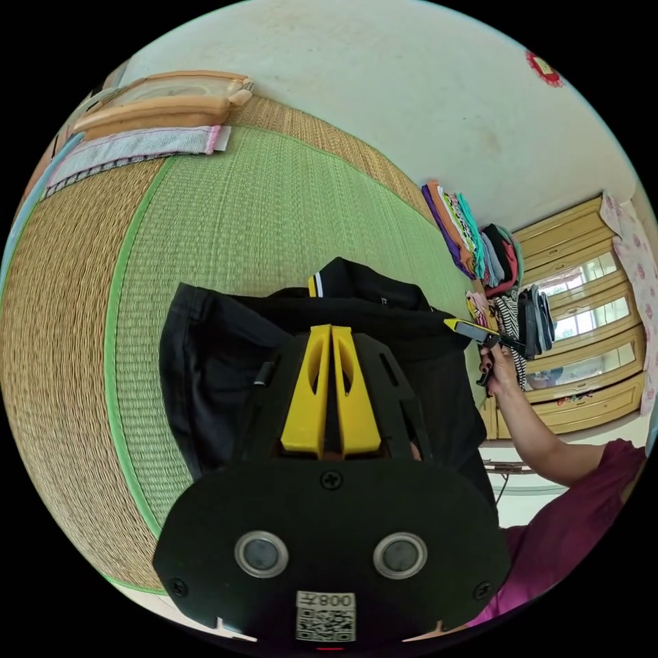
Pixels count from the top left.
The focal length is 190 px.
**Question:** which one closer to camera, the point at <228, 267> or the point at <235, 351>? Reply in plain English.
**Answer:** The closer one is the point at <235, 351>.

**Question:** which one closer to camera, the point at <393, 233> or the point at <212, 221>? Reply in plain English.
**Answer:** The closer one is the point at <212, 221>.

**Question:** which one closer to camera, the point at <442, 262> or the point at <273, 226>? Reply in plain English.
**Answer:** The closer one is the point at <273, 226>.

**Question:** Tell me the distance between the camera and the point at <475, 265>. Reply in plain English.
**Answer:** It's about 85.3 centimeters away.

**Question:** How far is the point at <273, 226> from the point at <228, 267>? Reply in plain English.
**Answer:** Estimated: 10.7 centimeters.

